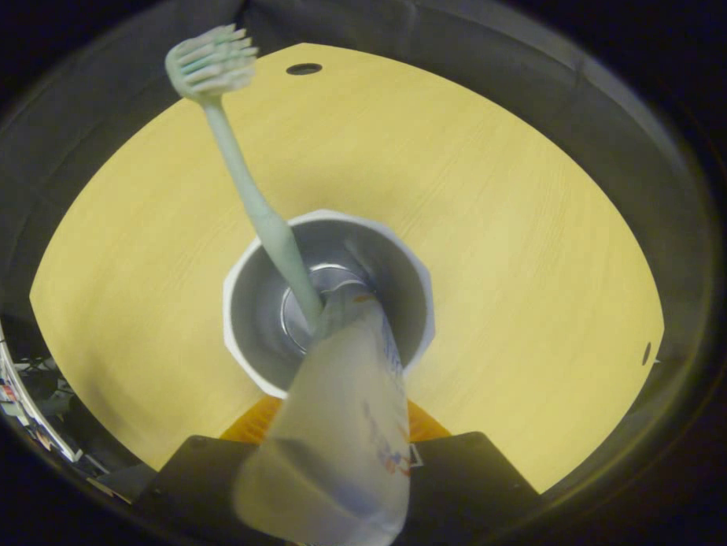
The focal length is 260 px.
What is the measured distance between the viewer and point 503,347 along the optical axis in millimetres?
164

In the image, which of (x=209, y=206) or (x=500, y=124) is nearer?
(x=209, y=206)

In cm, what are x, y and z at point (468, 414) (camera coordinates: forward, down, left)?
(15.0, 11.8, -8.3)

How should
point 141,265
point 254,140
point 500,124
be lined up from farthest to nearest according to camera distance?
point 500,124 > point 254,140 > point 141,265

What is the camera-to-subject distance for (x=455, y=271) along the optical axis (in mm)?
172

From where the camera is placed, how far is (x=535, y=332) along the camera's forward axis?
168 mm

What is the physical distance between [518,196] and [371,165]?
0.140 m

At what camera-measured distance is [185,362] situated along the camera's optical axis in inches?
5.45

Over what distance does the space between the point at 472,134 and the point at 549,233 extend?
13.5cm

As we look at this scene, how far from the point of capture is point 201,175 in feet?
0.554

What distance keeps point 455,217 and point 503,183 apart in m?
0.076

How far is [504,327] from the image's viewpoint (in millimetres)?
168

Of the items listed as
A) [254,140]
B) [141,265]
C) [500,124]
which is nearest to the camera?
[141,265]

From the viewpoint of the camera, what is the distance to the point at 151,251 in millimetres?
151

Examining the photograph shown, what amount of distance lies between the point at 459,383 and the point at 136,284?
267 mm

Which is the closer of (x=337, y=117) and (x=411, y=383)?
(x=411, y=383)

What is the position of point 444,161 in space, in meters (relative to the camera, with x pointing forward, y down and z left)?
(0.193, -0.110, -0.073)

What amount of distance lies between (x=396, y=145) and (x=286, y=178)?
0.099 meters

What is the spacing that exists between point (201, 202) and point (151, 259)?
6.8 centimetres

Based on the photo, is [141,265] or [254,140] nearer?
[141,265]

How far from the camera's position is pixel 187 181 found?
16.6 centimetres

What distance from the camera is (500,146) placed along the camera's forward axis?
20.9 cm

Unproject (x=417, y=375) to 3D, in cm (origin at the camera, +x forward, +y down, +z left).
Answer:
(15.4, 7.7, -3.8)
